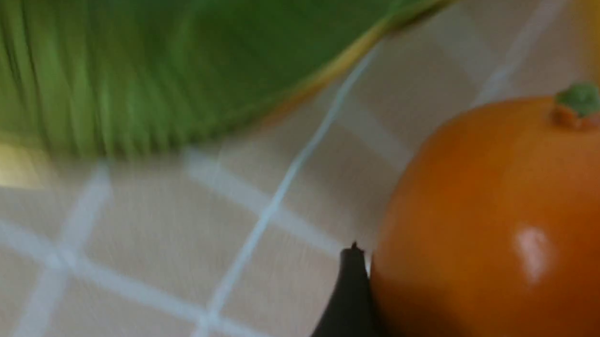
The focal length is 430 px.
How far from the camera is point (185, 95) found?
15.9cm

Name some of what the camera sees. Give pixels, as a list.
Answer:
- mango [495,211]

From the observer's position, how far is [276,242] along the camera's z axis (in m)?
0.18

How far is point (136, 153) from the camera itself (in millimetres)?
157

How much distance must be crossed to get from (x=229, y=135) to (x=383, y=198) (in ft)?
0.25

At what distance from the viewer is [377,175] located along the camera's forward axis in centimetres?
19.6

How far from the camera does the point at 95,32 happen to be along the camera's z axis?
0.15 meters

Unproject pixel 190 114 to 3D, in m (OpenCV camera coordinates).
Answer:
(-0.040, -0.020, 0.160)

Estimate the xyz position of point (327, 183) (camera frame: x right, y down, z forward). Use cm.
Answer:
(1.2, 0.6, 18.7)

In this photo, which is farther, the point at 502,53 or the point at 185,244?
the point at 502,53

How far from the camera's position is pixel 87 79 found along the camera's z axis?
14.9 centimetres

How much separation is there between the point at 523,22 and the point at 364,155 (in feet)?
0.35

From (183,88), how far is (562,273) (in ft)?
0.43

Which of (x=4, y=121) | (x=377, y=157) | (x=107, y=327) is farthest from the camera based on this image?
(x=377, y=157)

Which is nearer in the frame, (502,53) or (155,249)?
(155,249)

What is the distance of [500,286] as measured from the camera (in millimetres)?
72

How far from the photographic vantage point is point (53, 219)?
0.15m

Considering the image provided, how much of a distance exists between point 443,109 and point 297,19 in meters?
0.08
